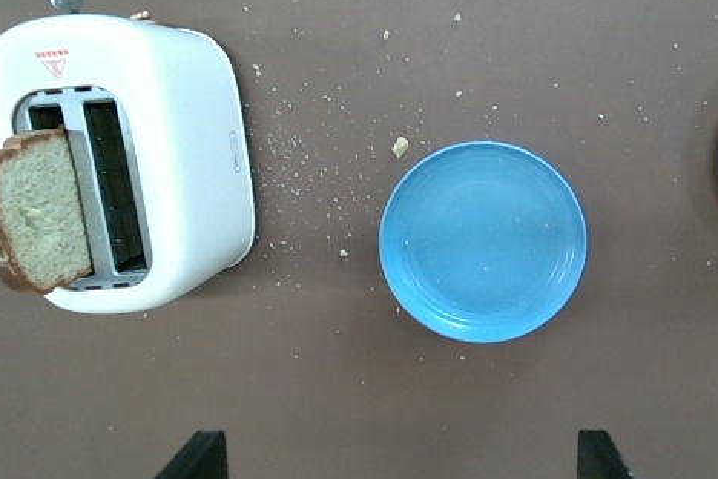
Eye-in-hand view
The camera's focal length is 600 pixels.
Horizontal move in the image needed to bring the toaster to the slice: left.
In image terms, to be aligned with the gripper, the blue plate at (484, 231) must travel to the left.
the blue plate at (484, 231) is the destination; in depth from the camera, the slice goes farther
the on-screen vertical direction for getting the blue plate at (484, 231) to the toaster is up
